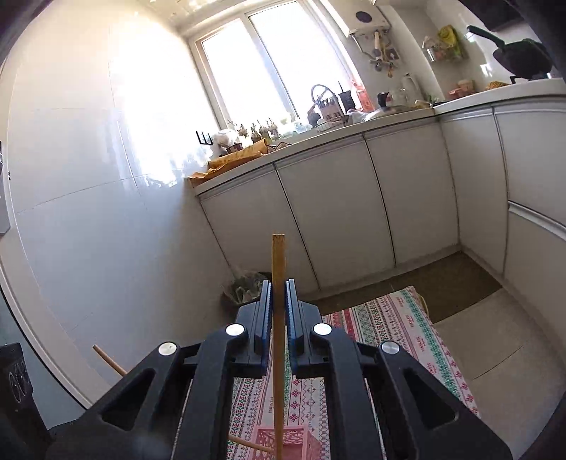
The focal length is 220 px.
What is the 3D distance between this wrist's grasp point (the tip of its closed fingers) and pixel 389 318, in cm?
41.9

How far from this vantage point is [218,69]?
1340 millimetres

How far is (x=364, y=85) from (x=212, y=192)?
120.3 centimetres

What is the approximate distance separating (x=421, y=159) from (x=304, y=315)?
983 mm

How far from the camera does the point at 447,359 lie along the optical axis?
10.13 inches

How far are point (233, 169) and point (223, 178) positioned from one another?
0.060 meters

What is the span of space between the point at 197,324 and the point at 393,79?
1.793 meters

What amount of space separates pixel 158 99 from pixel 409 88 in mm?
1458

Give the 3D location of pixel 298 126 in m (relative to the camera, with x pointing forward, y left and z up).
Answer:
(1.360, -0.126, 0.736)

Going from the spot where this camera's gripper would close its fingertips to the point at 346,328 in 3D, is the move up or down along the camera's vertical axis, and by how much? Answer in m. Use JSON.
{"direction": "down", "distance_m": 0.184}

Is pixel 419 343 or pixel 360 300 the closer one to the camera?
pixel 419 343

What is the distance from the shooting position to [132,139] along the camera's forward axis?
2.049 ft

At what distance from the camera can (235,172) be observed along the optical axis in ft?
2.940

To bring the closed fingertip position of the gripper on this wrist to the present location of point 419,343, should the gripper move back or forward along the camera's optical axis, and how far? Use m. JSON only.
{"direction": "forward", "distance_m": 0.198}

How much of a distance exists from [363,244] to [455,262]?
54.0 cm

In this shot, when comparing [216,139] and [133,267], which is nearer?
[133,267]

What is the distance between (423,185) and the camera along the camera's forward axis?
805mm

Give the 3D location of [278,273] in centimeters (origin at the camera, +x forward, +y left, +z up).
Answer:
(12.0, 0.0, -2.2)

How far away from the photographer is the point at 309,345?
70 millimetres

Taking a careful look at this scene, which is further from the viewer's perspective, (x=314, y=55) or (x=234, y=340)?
(x=314, y=55)

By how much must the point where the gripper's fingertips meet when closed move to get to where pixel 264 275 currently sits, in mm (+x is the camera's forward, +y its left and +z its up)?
(859, 72, -154)

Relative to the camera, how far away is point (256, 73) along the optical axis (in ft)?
4.331

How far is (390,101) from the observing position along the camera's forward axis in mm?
908

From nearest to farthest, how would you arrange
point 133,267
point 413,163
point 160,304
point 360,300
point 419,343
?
point 419,343 < point 133,267 < point 160,304 < point 413,163 < point 360,300

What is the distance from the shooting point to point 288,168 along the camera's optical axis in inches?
34.62

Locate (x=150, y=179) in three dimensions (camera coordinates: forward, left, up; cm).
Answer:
(69.6, 48.5, 20.2)

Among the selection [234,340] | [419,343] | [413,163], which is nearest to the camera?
[234,340]
